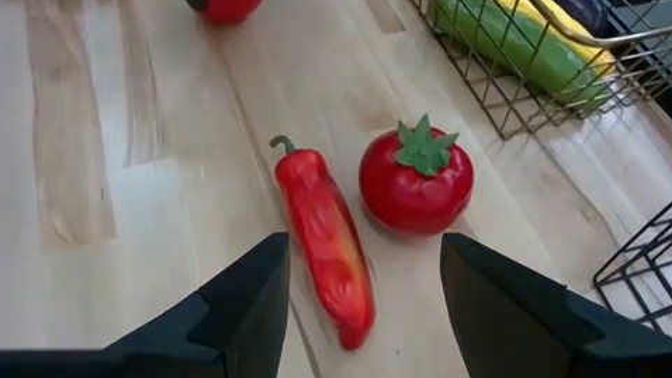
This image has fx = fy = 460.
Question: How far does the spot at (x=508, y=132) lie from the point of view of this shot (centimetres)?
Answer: It's 36.1 centimetres away.

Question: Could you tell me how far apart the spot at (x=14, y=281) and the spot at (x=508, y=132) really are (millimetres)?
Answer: Estimated: 349 millimetres.

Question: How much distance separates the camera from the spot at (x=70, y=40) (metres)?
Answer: Somewhere near 0.355 metres.

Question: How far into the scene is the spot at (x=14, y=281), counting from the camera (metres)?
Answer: Approximately 0.259 metres.

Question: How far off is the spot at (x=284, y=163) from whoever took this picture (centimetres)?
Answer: Maybe 28.5 centimetres.

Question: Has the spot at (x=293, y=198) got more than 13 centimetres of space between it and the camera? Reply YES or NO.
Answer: YES

